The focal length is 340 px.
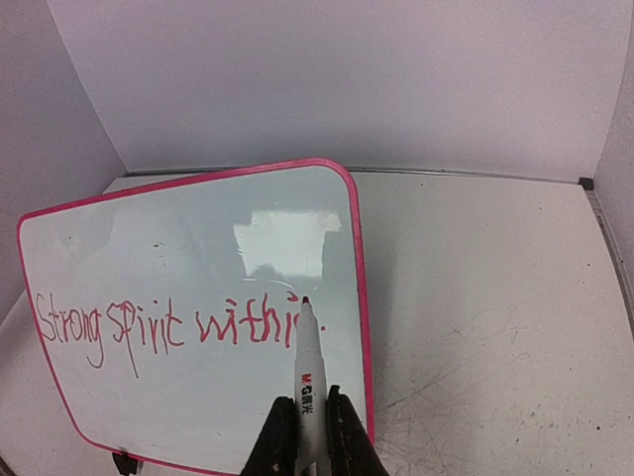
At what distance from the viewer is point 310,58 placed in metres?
0.523

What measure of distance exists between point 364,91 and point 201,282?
1.457 feet

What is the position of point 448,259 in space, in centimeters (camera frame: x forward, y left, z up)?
(44.2, -18.9, -2.9)

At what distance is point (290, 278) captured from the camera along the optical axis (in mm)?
238

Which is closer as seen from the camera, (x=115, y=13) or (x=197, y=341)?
(x=197, y=341)

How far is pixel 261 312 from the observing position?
24.5cm

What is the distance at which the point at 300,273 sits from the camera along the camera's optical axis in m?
0.237

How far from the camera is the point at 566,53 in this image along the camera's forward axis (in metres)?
0.364

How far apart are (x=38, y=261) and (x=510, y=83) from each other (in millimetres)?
684

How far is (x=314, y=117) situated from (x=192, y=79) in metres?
0.266

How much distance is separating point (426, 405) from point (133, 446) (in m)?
0.323

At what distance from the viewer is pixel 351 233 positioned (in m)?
0.227

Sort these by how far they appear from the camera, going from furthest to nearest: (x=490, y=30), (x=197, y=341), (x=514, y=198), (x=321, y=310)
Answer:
(x=514, y=198) > (x=490, y=30) > (x=197, y=341) > (x=321, y=310)

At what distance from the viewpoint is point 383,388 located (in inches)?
13.44

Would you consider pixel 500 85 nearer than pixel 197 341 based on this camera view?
No

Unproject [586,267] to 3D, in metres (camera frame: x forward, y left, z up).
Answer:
(0.372, -0.391, -0.041)

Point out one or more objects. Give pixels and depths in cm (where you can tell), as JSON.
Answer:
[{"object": "whiteboard", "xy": [178, 248], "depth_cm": 25.0}, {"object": "white marker", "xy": [309, 367]}]

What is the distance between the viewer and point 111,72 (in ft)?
2.133
